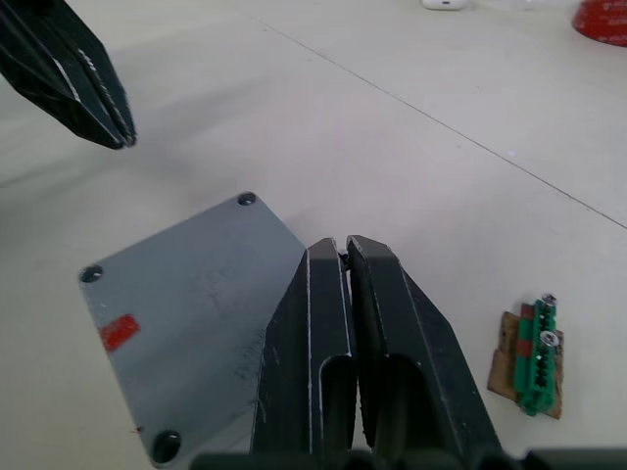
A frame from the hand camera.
Depth check: is the surface at x=195, y=452 in front of the surface at x=129, y=298 from the camera's point of view? yes
If you measured from the camera, how much farther would the surface at x=549, y=389 be than the surface at x=456, y=357 (cm)? 7.4 cm
From where this photo was taken, how far away is the surface at x=490, y=370 (cm)? 15.6 cm
Could you estimate how far the surface at x=216, y=384 is from the camera (cm)? 10.4 cm
In three-dimensional space, how far apart are the surface at x=216, y=384 and the surface at x=490, y=370 (cm)? 11.2 cm
Camera-to-surface at x=437, y=112 range (cm)? 28.5 cm
distance the surface at x=195, y=452 and the surface at x=456, y=357
(in cm) 7.0 cm
How far apart are the surface at x=129, y=298 and the surface at x=437, y=112 in real space, point to point (cm)? 24.7 cm
